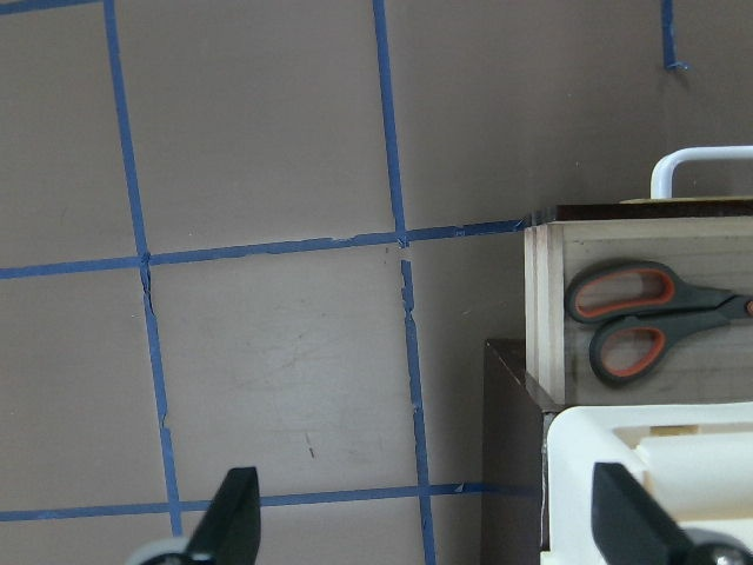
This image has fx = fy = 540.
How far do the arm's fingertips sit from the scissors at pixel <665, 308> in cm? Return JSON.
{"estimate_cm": 26.7}

